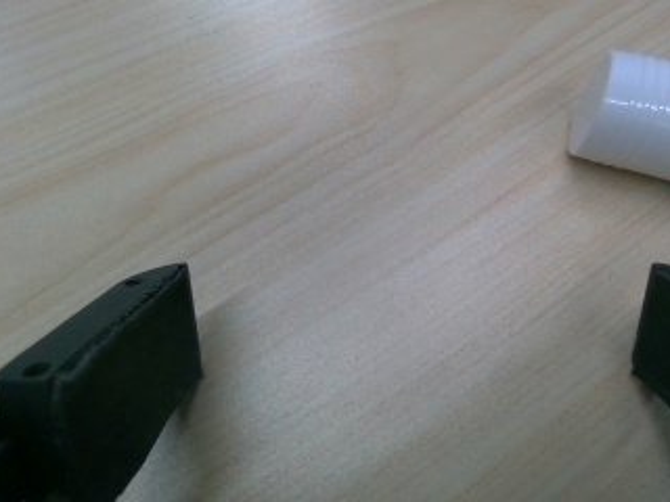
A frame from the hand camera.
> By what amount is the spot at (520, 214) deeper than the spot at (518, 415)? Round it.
0.02 m
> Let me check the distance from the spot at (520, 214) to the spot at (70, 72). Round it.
0.14 m
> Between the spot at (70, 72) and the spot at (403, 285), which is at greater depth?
The spot at (70, 72)
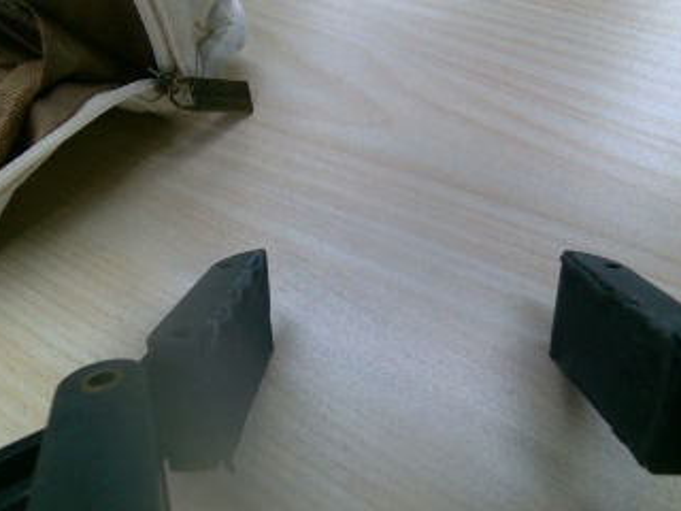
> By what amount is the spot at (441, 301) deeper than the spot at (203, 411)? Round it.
0.05 m
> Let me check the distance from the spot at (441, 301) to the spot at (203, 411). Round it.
0.07 m
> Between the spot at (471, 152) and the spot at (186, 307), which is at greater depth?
The spot at (471, 152)
